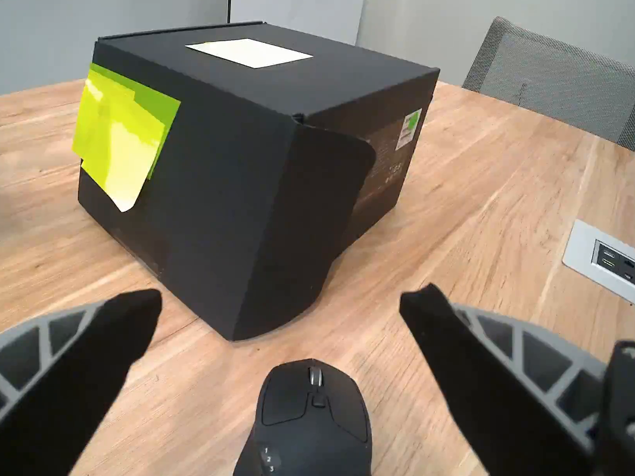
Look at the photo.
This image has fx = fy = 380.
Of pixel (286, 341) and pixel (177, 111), pixel (177, 111) is higher.
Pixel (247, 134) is 136 millimetres above the table.
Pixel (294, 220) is 94 millimetres above the table.
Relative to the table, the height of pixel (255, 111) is 149 millimetres.
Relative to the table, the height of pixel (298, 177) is 121 millimetres.
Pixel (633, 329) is 0 millimetres above the table.
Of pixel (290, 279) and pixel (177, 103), pixel (290, 279) is lower.
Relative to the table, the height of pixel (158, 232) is 43 millimetres.
